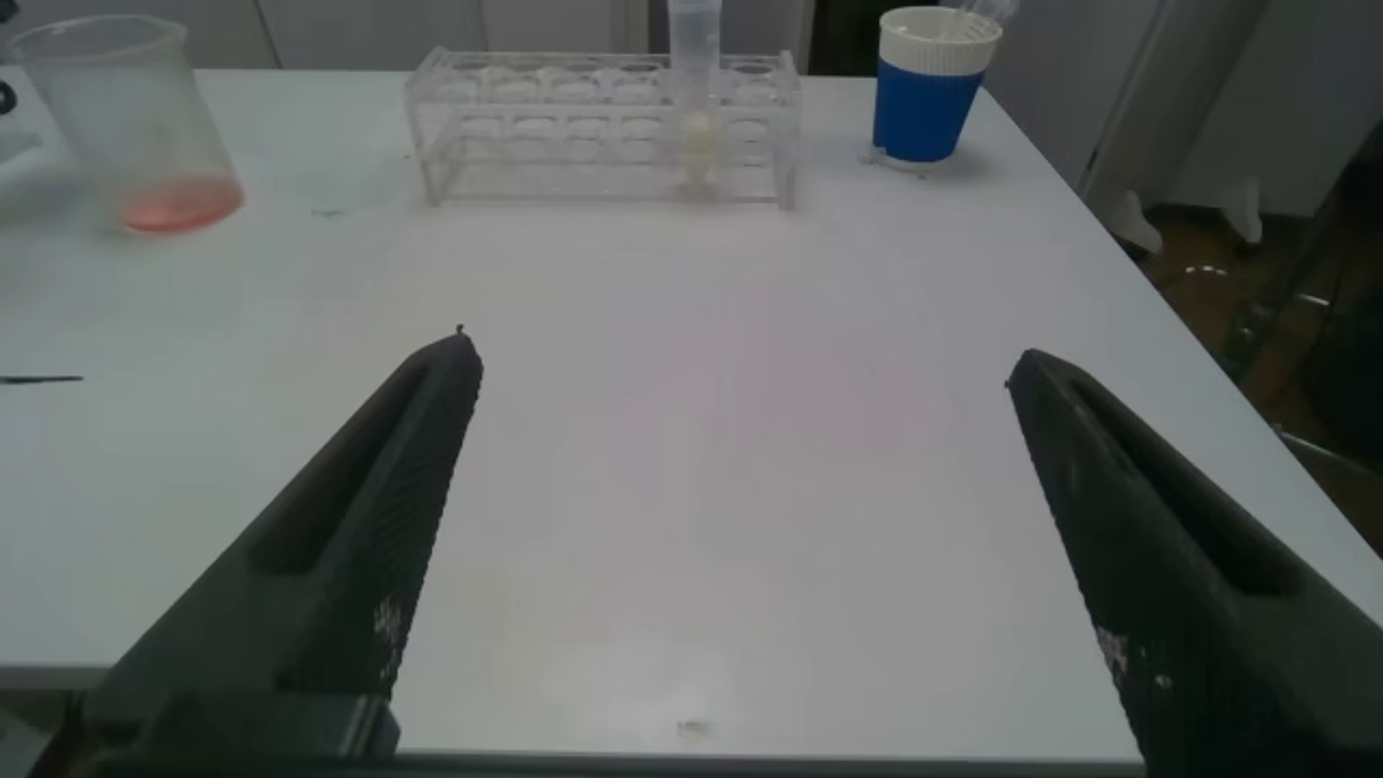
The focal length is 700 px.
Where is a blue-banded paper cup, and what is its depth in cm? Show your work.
Location: (934, 63)
Opposite edges: (878, 86), (975, 91)
Size in pixels = √((975 − 878)² + (91 − 86)²) = 97 px
Physical size ≈ 6.2 cm
Depth = focal length × physical size ÷ size in pixels = 700 × 6.2 ÷ 97 = 44.7 cm
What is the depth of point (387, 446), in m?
0.090
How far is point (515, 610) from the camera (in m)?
0.244
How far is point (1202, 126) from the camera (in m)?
1.676
